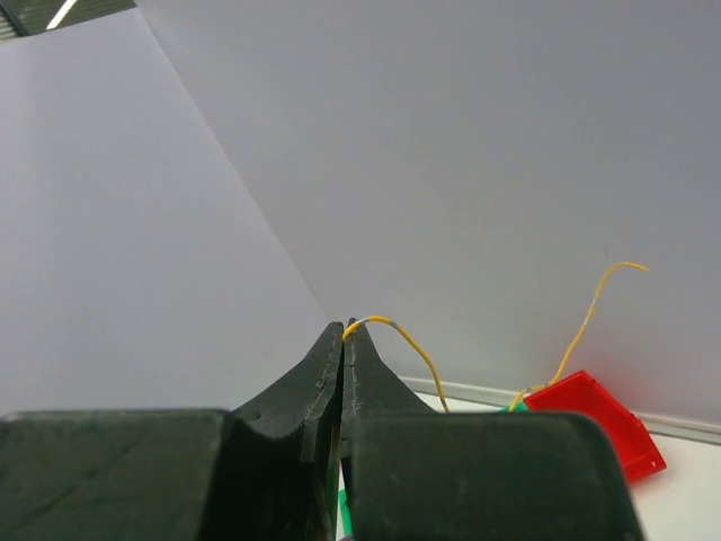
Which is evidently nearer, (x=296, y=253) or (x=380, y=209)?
(x=380, y=209)

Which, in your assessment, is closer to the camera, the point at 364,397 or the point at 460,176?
the point at 364,397

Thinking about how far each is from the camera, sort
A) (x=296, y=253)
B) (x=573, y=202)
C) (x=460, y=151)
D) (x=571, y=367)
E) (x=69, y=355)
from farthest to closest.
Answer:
(x=296, y=253) > (x=571, y=367) > (x=69, y=355) > (x=460, y=151) > (x=573, y=202)

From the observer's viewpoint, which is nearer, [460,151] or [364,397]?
[364,397]

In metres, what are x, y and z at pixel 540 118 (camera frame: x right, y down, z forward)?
(0.213, -0.186, 0.531)

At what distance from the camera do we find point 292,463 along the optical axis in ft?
0.16

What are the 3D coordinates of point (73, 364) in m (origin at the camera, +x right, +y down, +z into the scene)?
(-0.451, 0.141, 0.688)

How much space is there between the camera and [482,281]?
754 mm

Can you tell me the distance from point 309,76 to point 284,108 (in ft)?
0.29

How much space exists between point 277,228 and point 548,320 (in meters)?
0.57

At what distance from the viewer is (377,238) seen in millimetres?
822

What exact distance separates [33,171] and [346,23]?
0.50m

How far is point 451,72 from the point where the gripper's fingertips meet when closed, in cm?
49.9

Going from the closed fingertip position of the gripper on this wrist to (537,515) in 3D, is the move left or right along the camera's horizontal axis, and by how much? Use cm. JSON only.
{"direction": "right", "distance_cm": 1.7}

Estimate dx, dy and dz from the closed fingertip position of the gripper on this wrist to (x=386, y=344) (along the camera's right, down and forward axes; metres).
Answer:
(0.061, 0.144, 0.888)

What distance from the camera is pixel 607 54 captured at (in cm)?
45.2

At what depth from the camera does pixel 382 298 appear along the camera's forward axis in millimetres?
929

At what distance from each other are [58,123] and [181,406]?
1.683 ft

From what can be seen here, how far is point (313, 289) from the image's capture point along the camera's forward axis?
1040 millimetres

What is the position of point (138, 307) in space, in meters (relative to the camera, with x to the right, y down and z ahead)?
(-0.386, 0.057, 0.759)

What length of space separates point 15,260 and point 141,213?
0.20 m

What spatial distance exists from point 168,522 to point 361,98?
0.68 m

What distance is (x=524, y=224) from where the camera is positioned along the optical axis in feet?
2.11

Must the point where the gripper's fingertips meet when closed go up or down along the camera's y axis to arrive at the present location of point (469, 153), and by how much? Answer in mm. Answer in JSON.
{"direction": "up", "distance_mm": 185}

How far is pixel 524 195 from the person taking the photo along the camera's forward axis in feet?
2.00

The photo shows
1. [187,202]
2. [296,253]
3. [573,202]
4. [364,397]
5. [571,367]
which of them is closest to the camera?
[364,397]

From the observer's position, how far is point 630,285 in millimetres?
614
